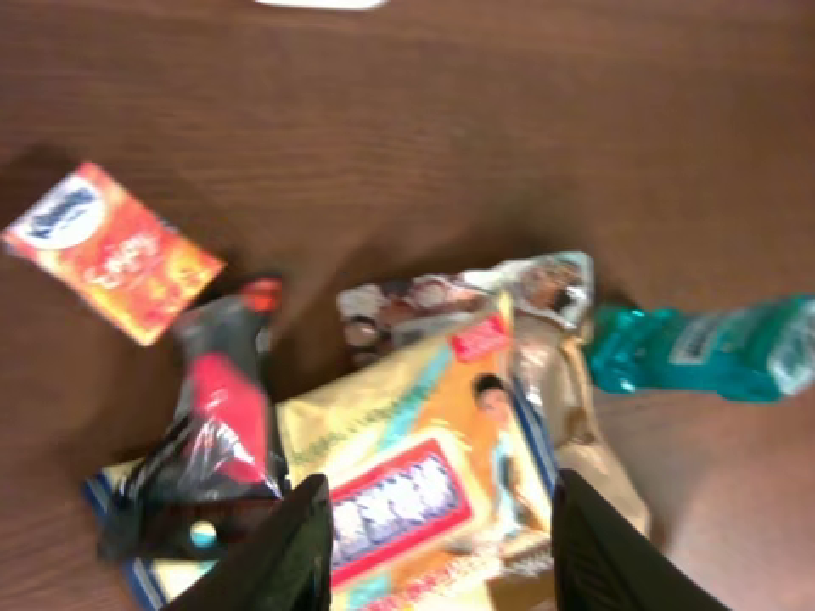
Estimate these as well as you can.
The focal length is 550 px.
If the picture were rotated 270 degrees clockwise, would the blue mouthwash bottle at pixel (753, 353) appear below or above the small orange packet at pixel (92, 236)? above
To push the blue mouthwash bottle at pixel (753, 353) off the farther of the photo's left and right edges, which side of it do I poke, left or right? right
